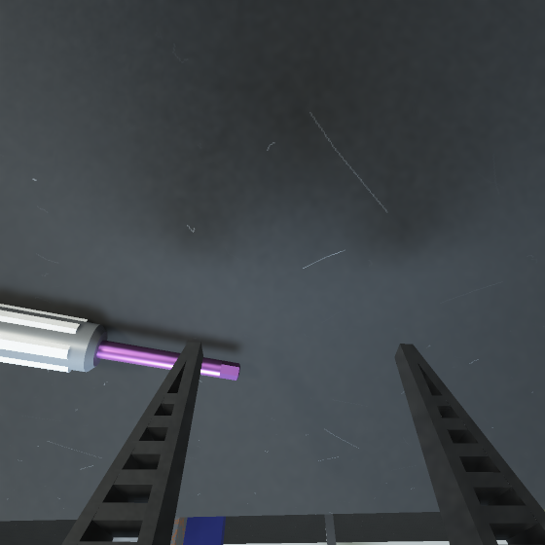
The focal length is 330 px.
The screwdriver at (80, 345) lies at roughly 0.151 metres from the camera.
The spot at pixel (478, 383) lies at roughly 0.203 metres from the camera.
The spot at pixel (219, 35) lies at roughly 0.089 metres from the camera.
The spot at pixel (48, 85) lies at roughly 0.098 metres from the camera.
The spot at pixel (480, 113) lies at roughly 0.102 metres from the camera.
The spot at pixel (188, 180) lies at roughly 0.117 metres from the camera.
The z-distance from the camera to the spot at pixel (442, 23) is 0.087 metres.
